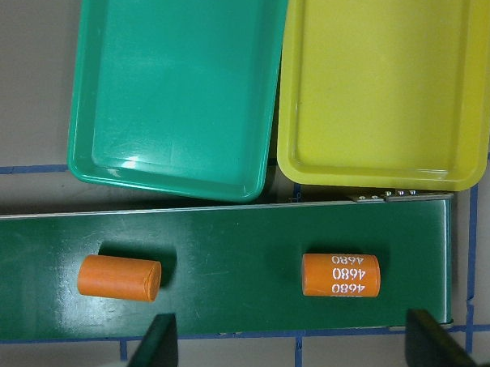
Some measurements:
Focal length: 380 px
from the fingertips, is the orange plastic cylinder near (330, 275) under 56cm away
Yes
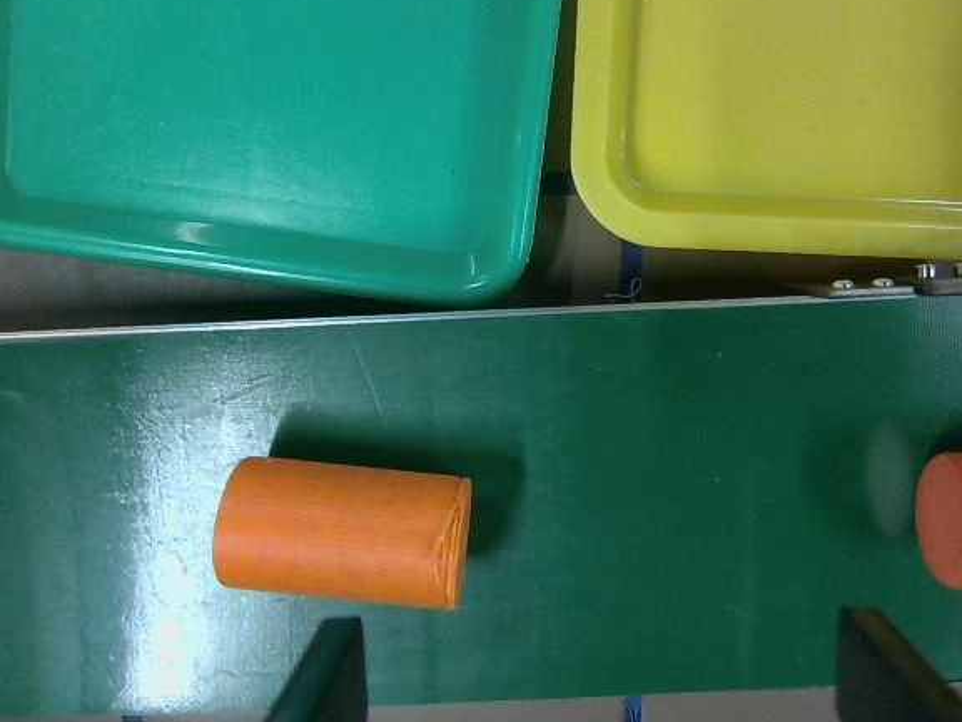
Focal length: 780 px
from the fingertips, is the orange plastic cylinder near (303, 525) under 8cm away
No
